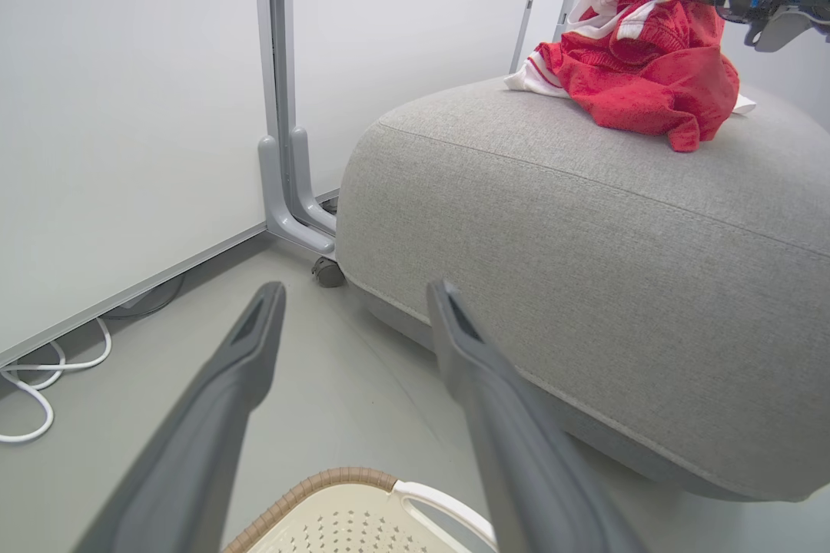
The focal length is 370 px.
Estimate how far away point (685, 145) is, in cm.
31.8
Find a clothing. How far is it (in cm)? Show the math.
Pixel: (643, 69)
Edges: (562, 34), (737, 93)
Size in the image = sqrt((737 - 562)**2 + (93 - 34)**2) = 185 px
Actual size ~ 18.4 cm
Depth = focal length * actual size / size in the image = 370 * 18.4 / 185 = 36.8 cm
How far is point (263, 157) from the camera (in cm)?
67.1
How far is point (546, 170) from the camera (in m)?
0.340
